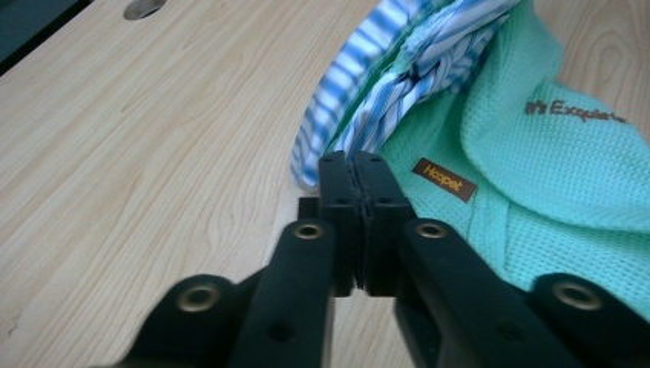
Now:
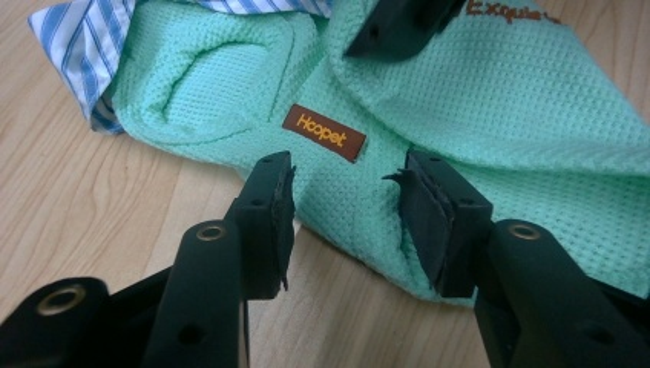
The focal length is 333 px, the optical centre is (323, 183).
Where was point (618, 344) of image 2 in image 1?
on the gripper
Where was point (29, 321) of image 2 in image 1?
on the gripper
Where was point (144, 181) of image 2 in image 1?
[247, 226]
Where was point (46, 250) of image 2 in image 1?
[173, 275]
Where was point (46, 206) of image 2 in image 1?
[171, 241]
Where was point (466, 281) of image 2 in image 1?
on the gripper
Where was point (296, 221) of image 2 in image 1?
hidden
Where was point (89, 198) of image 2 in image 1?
[204, 237]
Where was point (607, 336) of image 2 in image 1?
on the gripper
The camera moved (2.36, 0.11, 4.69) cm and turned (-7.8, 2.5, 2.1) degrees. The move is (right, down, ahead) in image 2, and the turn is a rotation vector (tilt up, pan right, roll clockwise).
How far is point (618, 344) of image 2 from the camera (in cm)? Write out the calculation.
In image 1: it moves with the camera, so can't triangulate
Depth ≈ 4.3 cm
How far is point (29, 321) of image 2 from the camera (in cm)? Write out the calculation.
In image 1: it moves with the camera, so can't triangulate
Depth ≈ 4.8 cm
